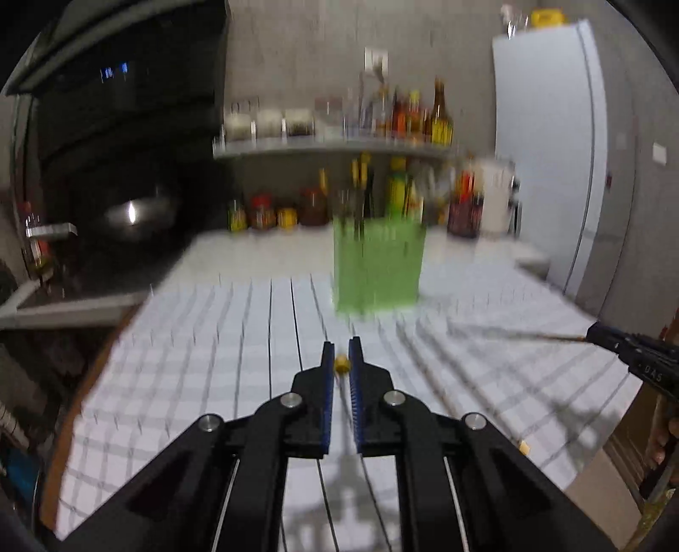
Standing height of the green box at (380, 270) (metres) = 0.127
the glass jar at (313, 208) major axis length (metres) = 0.123
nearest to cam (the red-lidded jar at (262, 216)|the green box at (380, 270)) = green box
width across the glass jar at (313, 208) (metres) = 0.088
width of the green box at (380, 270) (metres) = 0.139
